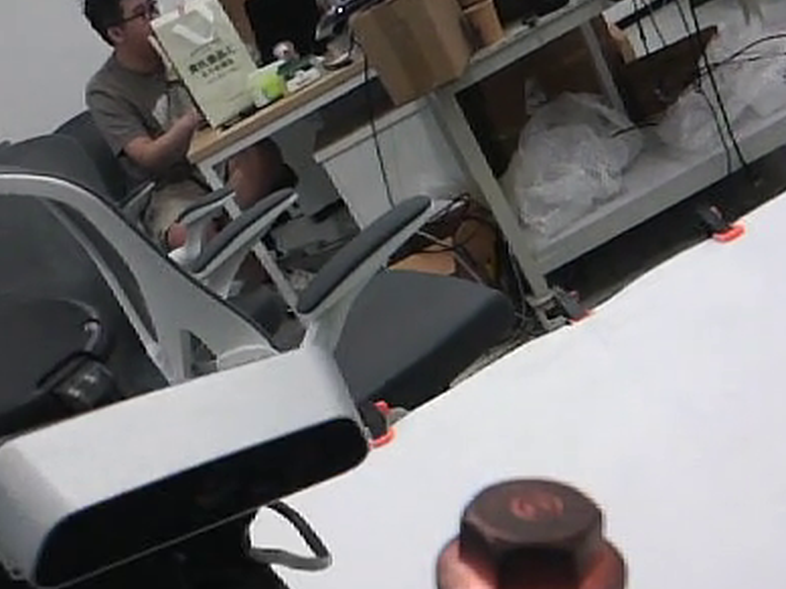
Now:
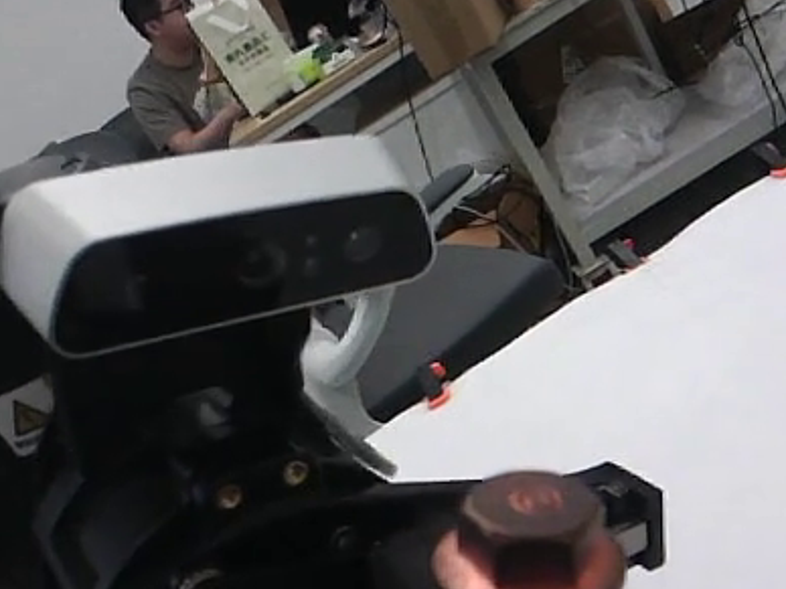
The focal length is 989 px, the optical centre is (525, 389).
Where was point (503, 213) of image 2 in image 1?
[460, 240]
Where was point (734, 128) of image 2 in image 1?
[690, 171]
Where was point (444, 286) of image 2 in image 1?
[397, 312]
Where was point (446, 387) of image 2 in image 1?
[390, 426]
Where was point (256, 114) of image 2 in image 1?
[216, 126]
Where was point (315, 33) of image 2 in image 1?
[280, 49]
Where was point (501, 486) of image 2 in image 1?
moved
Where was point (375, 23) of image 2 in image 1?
[342, 43]
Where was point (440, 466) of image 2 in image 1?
[381, 507]
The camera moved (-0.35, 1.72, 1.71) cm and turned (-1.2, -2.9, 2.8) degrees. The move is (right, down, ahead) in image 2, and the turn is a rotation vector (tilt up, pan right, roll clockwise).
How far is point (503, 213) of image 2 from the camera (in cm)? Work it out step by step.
Same point in image 1: (460, 240)
Lens distortion: small
With the camera's turn undone = (460, 240) rotated by (1.2, 2.9, -2.8) degrees = (502, 221)
Shift in y = 221 − 213 = 8 px, too small to triangulate
Estimated depth ≈ 237.3 cm
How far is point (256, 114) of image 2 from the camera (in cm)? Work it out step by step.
Same point in image 1: (216, 126)
Lens distortion: small
With the camera's turn undone = (216, 126) rotated by (1.2, 2.9, -2.8) degrees = (256, 122)
Shift in y = 122 − 114 = 8 px, too small to triangulate
Estimated depth ≈ 282.6 cm
